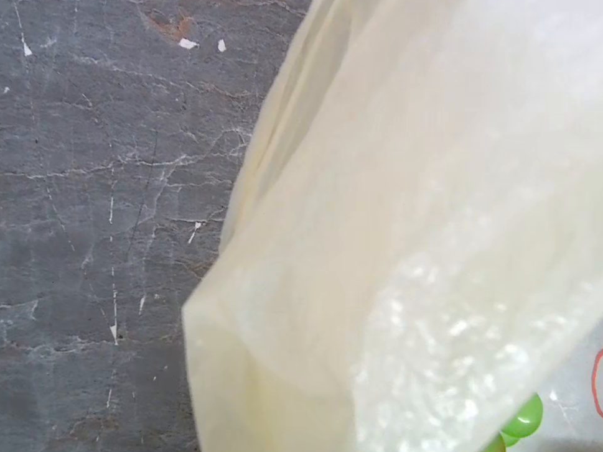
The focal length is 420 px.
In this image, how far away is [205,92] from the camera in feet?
0.581

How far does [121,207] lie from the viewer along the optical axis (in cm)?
15.6

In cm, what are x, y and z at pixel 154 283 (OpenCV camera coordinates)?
(-5.4, 2.0, 15.3)

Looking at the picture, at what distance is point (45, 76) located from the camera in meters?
0.160

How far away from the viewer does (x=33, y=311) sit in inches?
5.51

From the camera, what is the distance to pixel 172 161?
0.545 ft

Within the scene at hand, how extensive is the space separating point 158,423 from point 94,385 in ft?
0.082

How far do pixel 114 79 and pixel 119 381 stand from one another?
107 millimetres

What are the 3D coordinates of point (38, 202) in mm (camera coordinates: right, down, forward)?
(-93, -7, 149)

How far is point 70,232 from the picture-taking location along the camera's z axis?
14.9 cm

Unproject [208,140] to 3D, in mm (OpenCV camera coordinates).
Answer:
(-38, -32, 173)

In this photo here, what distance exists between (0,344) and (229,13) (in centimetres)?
15.0

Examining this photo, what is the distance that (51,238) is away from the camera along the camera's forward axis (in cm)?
14.7

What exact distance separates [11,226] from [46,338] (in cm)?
3.8

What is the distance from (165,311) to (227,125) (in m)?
0.075

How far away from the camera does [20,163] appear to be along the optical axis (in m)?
0.150

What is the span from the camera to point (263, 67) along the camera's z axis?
18.8 centimetres

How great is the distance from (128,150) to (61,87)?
3.2 centimetres
